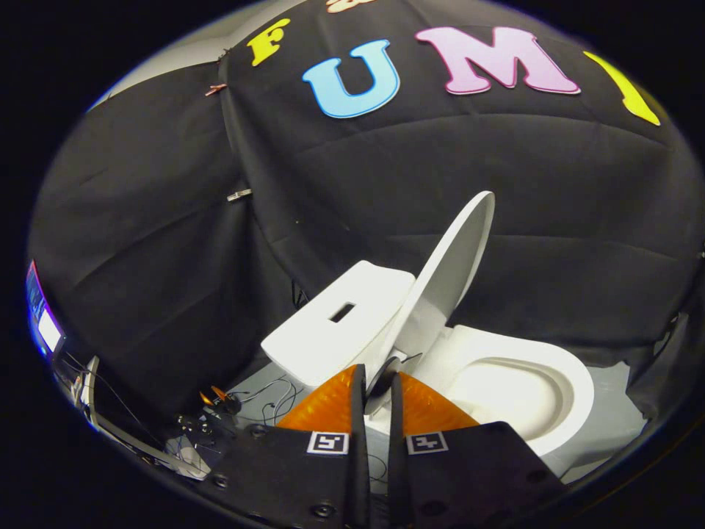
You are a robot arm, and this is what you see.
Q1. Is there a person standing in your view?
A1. No, nobody is visible.

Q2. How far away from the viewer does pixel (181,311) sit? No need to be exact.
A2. It's 77 centimetres away.

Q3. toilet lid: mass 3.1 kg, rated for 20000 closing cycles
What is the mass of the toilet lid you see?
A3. The toilet lid has a mass of 3.1 kg.

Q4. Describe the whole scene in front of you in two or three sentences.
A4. A white toilet with its lid raised stands in front of black fabric that covers the walls. Large colorful letters are fixed to the fabric near the top, and cables lie on the floor at the lower left. My gripper's two orange fingers reach in from the bottom of the view.

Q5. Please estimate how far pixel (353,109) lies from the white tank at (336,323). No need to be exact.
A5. It comes to 64 centimetres.

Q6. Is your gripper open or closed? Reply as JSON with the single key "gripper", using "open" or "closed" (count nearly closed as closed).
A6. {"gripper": "closed"}

